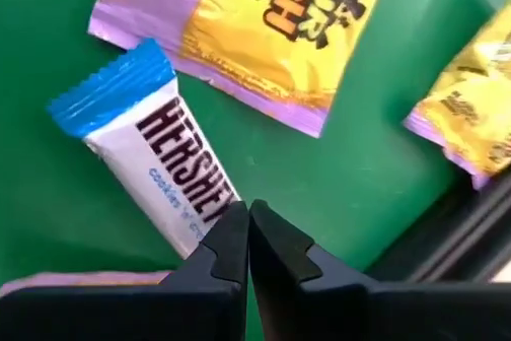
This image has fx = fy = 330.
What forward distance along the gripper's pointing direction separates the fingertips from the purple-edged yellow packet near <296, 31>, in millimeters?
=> 8 mm.
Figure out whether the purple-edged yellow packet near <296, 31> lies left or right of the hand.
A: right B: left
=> A
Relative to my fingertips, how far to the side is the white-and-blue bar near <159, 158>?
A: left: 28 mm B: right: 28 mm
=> A
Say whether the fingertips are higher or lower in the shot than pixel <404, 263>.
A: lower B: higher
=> B
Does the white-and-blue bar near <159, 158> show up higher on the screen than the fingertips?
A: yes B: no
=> A
